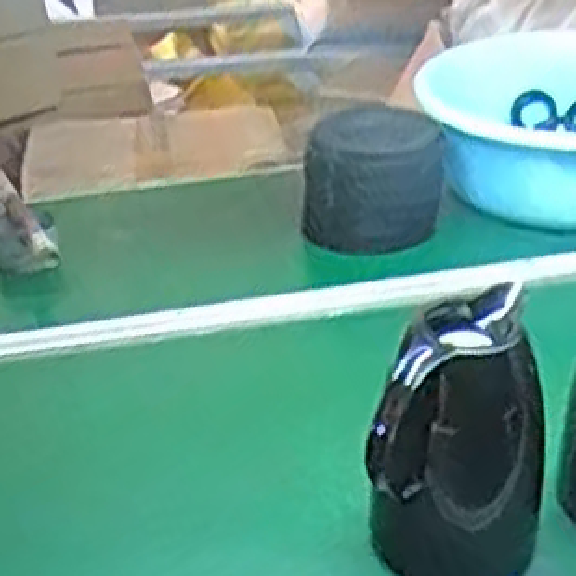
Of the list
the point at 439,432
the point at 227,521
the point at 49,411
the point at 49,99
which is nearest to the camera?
the point at 439,432

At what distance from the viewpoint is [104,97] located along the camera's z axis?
2.113 meters

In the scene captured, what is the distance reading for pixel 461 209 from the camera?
1.393m

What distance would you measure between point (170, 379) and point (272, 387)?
0.343ft

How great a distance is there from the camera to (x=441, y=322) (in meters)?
0.820

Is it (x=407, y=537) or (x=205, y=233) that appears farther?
(x=205, y=233)

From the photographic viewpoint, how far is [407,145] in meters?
1.340

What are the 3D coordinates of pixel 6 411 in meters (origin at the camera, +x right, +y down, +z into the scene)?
(-0.264, 0.116, 1.080)

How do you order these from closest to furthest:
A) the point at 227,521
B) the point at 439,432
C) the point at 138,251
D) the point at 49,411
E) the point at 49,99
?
the point at 439,432
the point at 227,521
the point at 49,411
the point at 138,251
the point at 49,99

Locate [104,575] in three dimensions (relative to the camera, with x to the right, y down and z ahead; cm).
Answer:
(-14.9, 23.4, 93.2)

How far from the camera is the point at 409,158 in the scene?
1.351m

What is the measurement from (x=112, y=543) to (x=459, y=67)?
0.851 m

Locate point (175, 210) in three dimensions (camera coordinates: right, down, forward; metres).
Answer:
(-0.134, -0.091, 1.393)

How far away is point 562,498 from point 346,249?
0.510m

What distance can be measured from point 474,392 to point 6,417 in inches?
18.33

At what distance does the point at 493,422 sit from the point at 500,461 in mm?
37

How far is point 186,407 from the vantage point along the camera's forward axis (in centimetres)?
108.4

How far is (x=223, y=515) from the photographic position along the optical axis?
97.2 centimetres

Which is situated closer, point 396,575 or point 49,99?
point 396,575

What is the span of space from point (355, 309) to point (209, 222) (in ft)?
0.962

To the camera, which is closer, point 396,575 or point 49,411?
point 396,575

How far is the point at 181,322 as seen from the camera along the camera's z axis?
1.204 m

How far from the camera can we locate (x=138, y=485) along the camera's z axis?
1008mm
